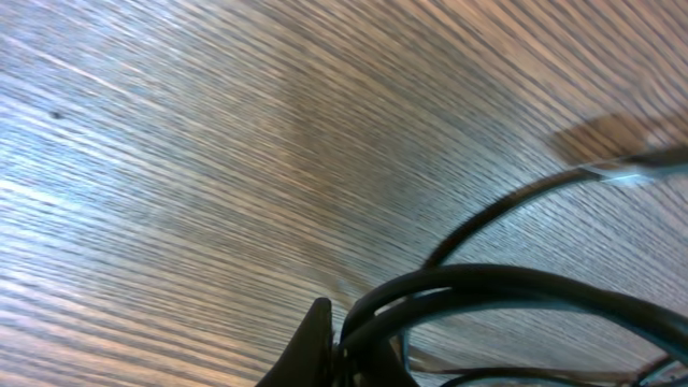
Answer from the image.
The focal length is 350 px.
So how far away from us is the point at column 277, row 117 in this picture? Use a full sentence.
The point at column 277, row 117 is at a depth of 9.4 cm.

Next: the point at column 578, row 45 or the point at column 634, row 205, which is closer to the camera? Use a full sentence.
Between the point at column 578, row 45 and the point at column 634, row 205, the one that comes first in depth is the point at column 578, row 45.

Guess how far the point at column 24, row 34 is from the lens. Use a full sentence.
The range from the camera to the point at column 24, row 34 is 7.8 cm.

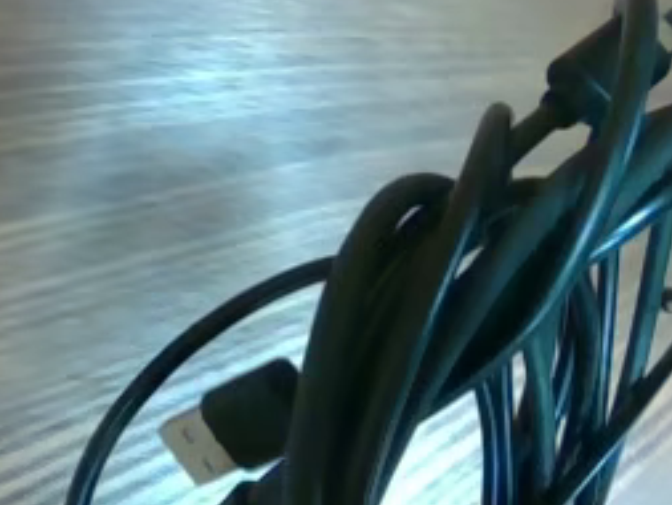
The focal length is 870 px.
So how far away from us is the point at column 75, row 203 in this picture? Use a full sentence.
The point at column 75, row 203 is at a depth of 18.0 cm.

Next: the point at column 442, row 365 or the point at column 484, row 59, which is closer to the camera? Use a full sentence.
Between the point at column 442, row 365 and the point at column 484, row 59, the one that comes first in depth is the point at column 442, row 365.

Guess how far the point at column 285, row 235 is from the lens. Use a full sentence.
The range from the camera to the point at column 285, row 235 is 22.5 cm.

